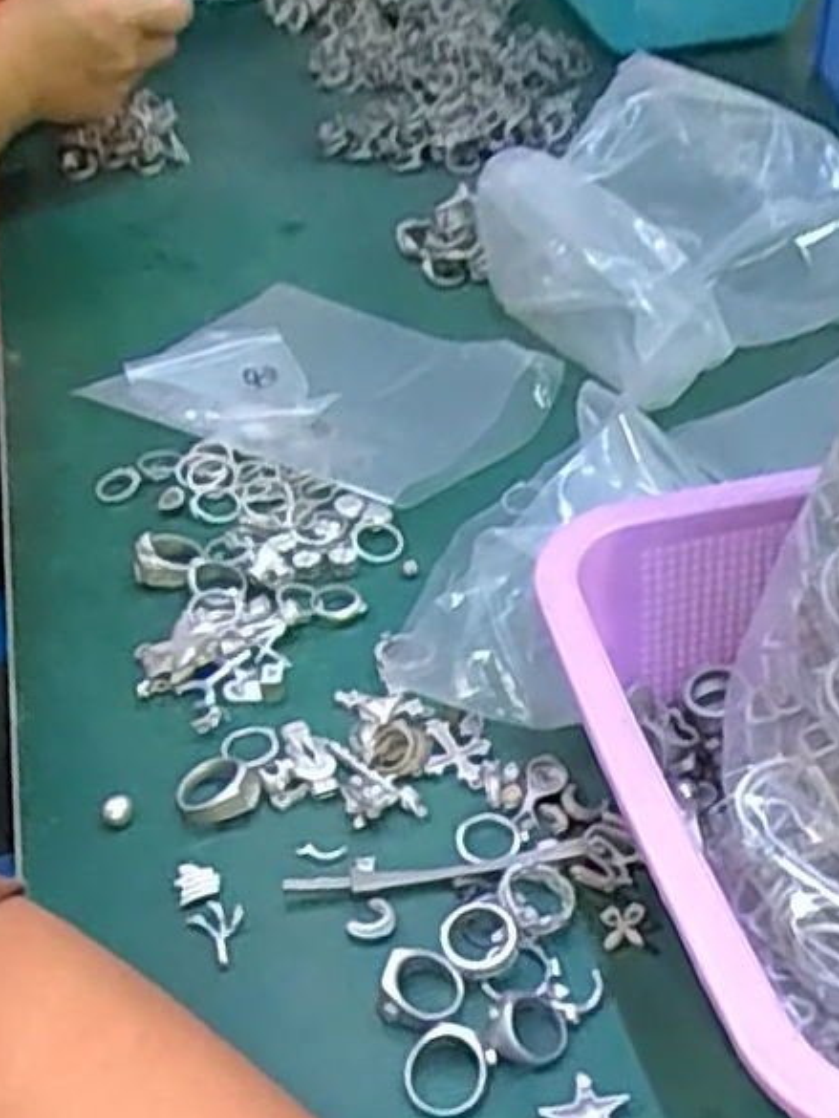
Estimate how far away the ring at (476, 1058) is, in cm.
33.9
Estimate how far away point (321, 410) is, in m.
0.577
